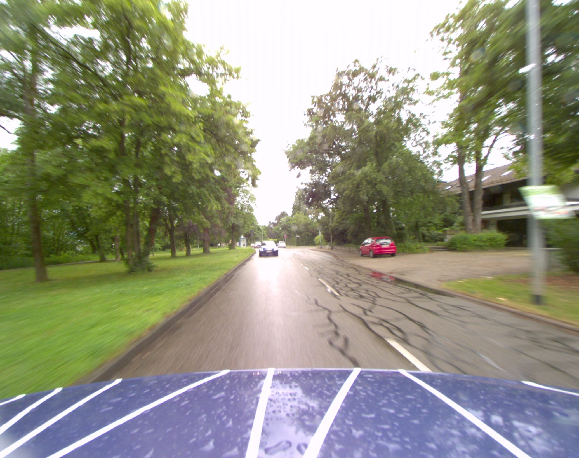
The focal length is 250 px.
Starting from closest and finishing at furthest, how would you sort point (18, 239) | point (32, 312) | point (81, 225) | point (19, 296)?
point (32, 312) < point (19, 296) < point (81, 225) < point (18, 239)

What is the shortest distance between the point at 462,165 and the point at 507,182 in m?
9.24

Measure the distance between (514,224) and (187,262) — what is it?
25796 millimetres

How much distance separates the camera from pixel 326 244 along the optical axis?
143 feet

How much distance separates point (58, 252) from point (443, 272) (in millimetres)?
47320

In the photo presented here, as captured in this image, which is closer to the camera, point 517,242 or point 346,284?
point 346,284

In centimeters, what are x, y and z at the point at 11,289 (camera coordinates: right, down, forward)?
(-1272, 272, 1062)

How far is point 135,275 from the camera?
41.8 feet

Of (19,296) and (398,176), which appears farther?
(398,176)

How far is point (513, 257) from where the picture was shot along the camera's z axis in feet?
46.9

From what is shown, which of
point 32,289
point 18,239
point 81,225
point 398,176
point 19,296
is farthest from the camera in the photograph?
point 18,239

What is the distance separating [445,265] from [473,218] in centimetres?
943

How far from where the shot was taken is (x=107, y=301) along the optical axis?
6.45m

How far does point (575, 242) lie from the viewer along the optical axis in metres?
7.80

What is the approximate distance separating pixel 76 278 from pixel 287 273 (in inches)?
483

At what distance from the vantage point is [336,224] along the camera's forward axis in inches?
1348

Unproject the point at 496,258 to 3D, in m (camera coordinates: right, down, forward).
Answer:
(10.90, 1.60, 14.34)

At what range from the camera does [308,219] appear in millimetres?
64281

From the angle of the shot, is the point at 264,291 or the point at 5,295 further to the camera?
the point at 5,295

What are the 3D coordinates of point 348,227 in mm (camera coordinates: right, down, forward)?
(7368, -112, 33437)

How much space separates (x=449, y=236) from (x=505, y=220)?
15.0 ft

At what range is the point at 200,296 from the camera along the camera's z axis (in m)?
6.84

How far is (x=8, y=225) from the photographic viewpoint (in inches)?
1004
